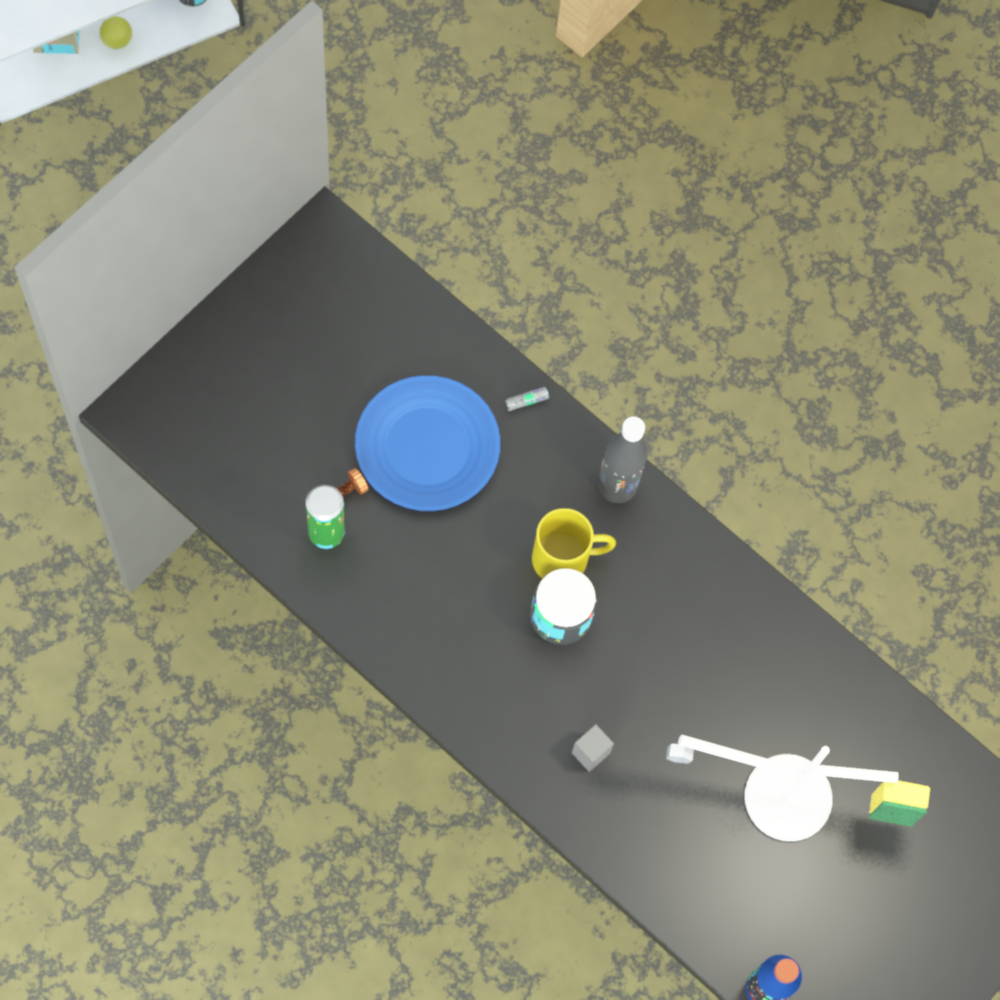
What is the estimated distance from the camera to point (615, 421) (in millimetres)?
4347

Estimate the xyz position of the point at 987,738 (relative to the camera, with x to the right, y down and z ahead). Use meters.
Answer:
(0.899, 0.440, 4.168)

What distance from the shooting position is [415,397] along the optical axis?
341.0cm

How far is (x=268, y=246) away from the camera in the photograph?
11.465ft

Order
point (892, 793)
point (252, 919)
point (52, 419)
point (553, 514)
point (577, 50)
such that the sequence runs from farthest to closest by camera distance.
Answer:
point (577, 50), point (52, 419), point (252, 919), point (553, 514), point (892, 793)

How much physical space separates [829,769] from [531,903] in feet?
3.62

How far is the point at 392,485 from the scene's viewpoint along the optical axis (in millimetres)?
3357

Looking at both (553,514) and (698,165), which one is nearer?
(553,514)

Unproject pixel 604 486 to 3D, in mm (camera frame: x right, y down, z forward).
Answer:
(155, -20, 3345)

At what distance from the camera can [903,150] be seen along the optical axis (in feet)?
15.04

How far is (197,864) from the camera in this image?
4.01 metres

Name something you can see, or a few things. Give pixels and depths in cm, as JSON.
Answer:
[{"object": "sponge", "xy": [899, 803], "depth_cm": 303.7}, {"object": "block", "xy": [592, 748], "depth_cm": 318.7}]

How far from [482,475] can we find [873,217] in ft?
4.90

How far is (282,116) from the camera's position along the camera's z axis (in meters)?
3.22

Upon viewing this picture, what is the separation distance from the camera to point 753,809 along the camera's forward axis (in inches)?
126.58

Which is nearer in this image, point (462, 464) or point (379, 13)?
point (462, 464)

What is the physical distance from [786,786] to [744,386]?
1.32m

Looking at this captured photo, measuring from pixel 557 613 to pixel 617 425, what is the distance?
3.878ft
